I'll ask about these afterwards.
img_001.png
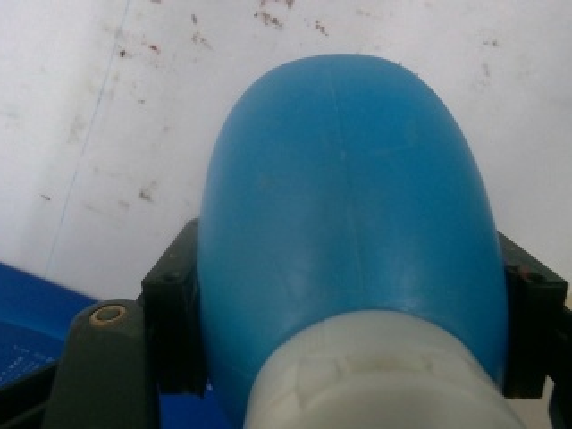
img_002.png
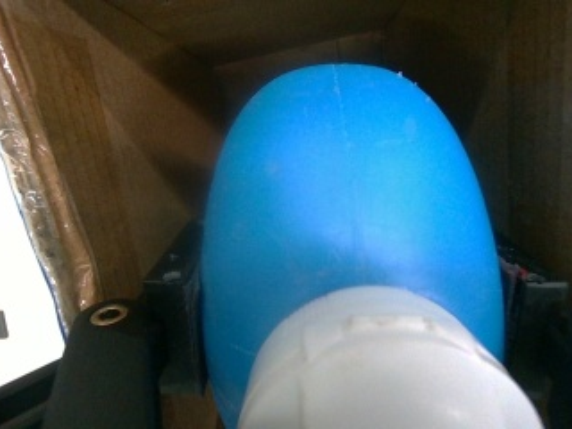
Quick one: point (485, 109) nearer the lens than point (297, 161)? Nope
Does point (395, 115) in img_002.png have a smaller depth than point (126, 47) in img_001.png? Yep
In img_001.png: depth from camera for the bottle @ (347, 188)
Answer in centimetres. 7.2 centimetres
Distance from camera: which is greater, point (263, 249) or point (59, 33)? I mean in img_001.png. Point (59, 33)
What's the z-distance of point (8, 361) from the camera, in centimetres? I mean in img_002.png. 28.8 centimetres
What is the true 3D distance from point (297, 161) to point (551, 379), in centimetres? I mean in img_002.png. 6.3 centimetres
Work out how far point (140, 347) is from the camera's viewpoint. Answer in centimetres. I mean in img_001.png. 6.3 centimetres
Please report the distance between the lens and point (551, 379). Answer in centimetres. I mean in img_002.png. 7.1 centimetres
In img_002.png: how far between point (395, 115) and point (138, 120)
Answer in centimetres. 7.9 centimetres
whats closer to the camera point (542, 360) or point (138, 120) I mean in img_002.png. Point (542, 360)
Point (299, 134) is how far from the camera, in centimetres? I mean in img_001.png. 7.8 centimetres
